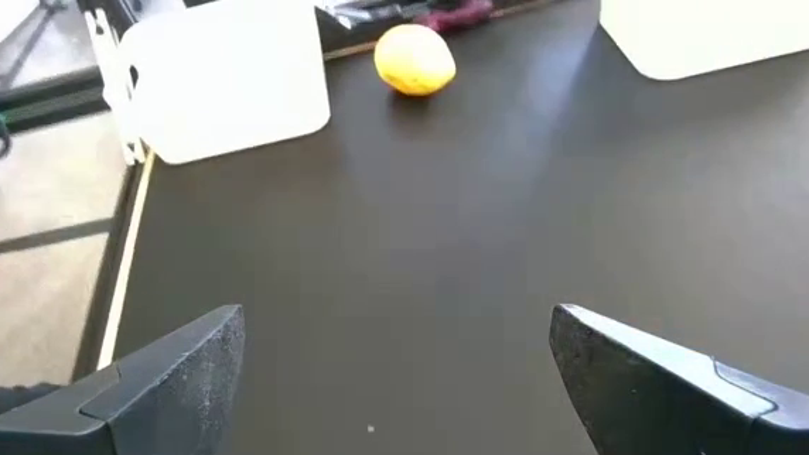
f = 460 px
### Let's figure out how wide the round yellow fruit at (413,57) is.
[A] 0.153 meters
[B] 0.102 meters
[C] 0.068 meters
C

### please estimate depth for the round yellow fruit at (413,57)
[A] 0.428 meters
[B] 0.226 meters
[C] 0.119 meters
A

